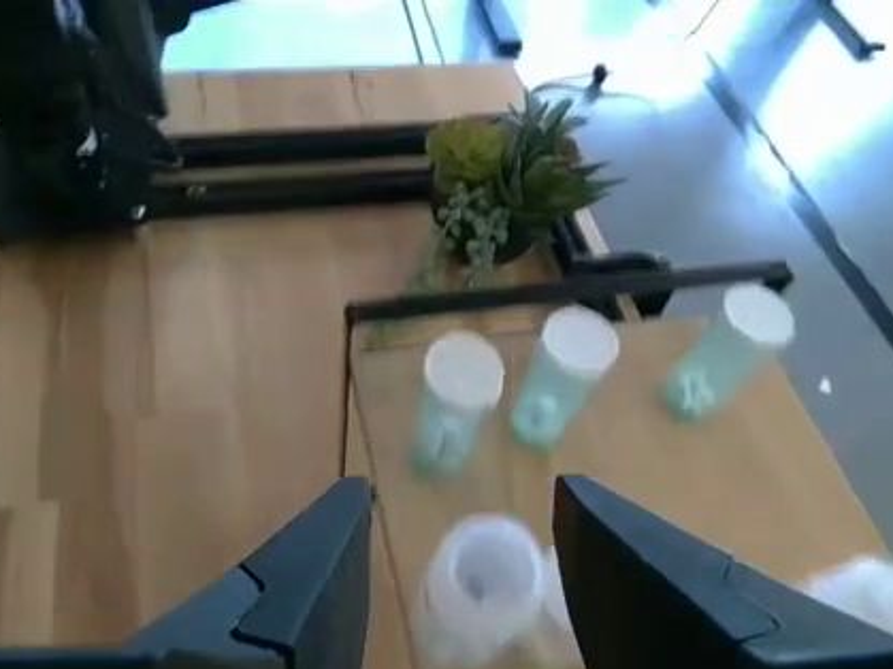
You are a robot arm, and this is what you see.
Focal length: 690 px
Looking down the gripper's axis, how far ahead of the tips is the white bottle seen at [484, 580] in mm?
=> about 55 millimeters
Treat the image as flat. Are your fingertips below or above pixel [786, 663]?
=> above
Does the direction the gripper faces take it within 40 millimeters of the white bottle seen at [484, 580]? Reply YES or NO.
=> NO
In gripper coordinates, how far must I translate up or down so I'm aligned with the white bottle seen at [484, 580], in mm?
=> 55 millimeters down
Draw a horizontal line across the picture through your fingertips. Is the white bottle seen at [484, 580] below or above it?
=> below
